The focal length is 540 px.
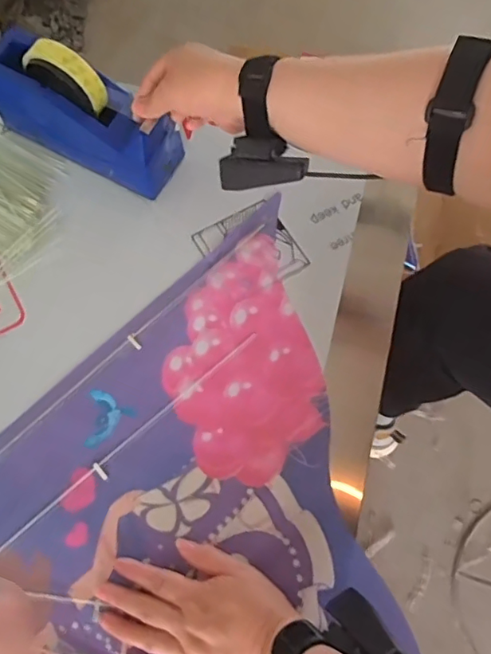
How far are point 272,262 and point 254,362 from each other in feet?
0.357

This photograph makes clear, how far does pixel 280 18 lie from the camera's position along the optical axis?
4.082ft

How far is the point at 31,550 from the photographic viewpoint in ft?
1.548

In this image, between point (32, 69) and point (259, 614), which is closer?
point (259, 614)

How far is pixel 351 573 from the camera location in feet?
1.549

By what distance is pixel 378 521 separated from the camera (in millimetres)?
921

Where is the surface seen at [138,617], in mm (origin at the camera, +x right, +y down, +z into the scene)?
(-90, 240, 445)

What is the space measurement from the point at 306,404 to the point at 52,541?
26.4cm

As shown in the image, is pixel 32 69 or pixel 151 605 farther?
pixel 32 69

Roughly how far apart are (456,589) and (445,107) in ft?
2.688

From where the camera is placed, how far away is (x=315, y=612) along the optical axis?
0.463 meters

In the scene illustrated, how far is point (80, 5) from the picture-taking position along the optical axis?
1189 mm

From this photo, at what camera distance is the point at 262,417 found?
51.5 centimetres

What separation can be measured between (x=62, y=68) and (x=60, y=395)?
0.312 metres

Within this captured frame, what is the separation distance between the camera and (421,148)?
35.6cm

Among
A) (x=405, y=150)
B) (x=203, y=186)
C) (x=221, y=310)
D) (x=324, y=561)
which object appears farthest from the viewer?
(x=203, y=186)

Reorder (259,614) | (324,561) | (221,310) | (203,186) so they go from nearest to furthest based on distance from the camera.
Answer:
(259,614), (324,561), (221,310), (203,186)

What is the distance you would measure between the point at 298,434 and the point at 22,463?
0.853ft

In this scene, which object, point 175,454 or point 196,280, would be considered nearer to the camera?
point 175,454

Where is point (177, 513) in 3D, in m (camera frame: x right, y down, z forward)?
(-0.063, 0.168, 0.486)

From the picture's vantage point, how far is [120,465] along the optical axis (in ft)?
1.631

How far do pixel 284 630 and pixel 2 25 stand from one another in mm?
1224

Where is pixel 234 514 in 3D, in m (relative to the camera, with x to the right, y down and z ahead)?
(-0.011, 0.168, 0.488)
